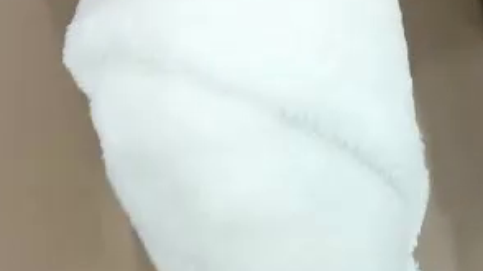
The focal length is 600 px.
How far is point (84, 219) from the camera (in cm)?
18.1
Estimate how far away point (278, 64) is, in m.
0.12
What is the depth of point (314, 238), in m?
0.13
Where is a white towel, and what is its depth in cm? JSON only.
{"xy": [237, 48], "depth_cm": 11.7}
